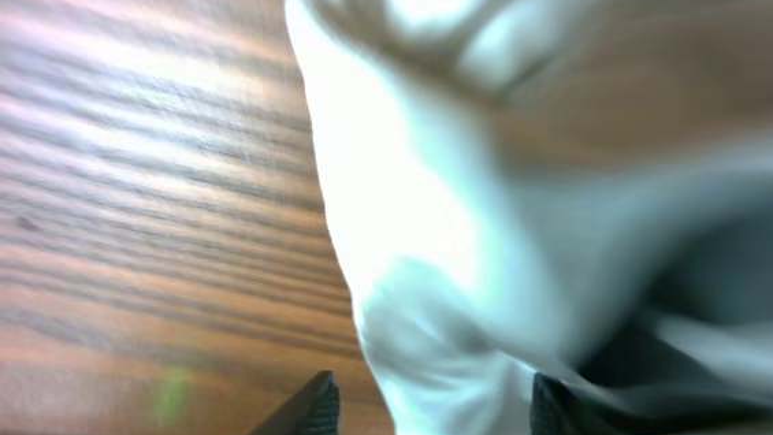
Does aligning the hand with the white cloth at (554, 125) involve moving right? Yes
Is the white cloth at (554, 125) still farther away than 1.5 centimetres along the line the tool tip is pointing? Yes
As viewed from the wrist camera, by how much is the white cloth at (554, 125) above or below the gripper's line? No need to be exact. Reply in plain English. Move 5 centimetres up.
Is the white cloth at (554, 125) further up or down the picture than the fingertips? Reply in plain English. In the picture, the white cloth at (554, 125) appears further up.
